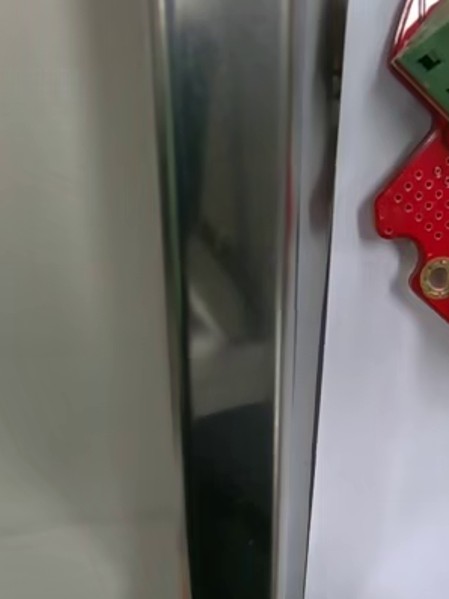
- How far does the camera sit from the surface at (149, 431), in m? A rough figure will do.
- I'd estimate 0.12 meters.
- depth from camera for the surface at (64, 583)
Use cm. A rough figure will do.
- 13 centimeters or so.
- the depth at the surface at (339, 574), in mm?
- Estimated at 134 millimeters.
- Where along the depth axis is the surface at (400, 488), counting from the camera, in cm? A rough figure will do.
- Roughly 13 centimeters.
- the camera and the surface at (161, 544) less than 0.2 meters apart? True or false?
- True
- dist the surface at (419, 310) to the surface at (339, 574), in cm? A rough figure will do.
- That's roughly 6 centimeters.
